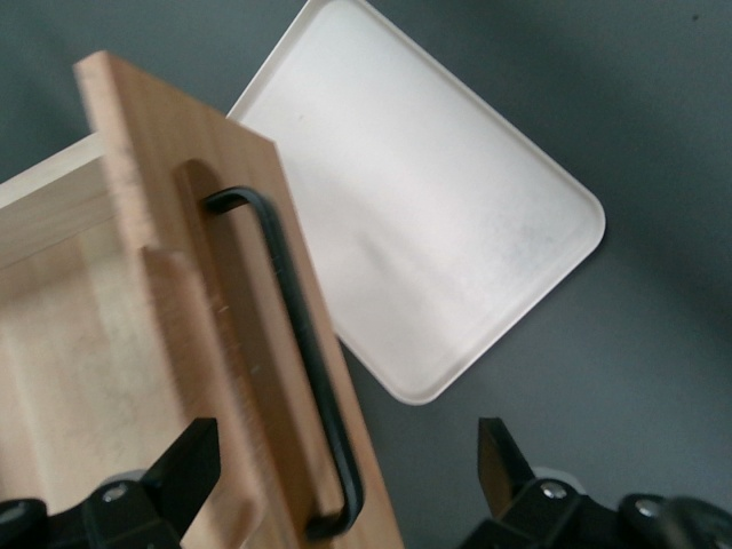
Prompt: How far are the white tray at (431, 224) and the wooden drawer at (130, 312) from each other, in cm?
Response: about 28 centimeters

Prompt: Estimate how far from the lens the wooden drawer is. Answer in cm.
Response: about 27 centimeters

